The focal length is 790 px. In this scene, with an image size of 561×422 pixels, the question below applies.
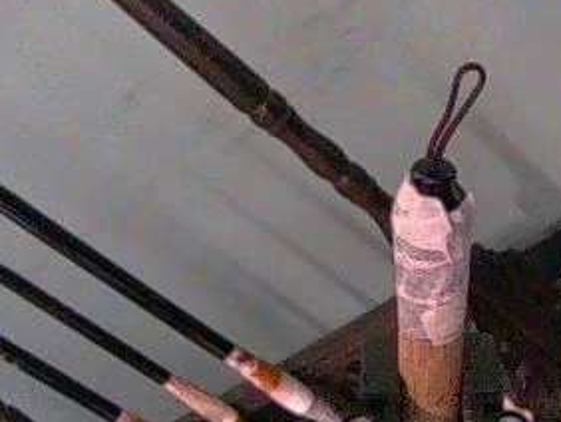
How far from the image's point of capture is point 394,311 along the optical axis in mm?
326

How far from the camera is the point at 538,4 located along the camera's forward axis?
1.142 ft

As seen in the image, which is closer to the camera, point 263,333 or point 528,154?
point 528,154

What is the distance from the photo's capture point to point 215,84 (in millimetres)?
262

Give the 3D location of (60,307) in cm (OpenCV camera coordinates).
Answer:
(-9.0, 3.9, 35.2)

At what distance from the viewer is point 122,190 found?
1.620 ft

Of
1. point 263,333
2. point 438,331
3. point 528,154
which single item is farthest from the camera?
point 263,333

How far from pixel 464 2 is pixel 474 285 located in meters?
0.139

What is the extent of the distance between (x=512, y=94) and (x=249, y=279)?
224mm

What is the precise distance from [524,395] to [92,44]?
10.83 inches

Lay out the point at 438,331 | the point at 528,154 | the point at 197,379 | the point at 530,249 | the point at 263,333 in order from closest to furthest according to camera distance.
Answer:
1. the point at 438,331
2. the point at 528,154
3. the point at 530,249
4. the point at 263,333
5. the point at 197,379

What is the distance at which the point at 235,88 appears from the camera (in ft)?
0.859

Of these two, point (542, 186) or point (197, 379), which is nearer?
point (542, 186)

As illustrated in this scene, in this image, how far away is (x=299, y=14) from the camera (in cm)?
38.0

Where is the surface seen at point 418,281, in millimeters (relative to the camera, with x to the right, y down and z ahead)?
(26, 13, 145)

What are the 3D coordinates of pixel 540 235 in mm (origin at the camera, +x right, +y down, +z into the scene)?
(153, 15, 451)

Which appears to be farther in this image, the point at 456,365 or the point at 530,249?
the point at 530,249

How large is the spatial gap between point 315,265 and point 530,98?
7.33 inches

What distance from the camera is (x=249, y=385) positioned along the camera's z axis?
38.1 cm

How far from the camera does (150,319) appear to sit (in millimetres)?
573

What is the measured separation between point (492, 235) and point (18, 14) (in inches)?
11.35

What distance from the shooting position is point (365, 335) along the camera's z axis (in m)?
0.337

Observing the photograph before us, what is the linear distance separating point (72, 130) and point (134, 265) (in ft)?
0.373
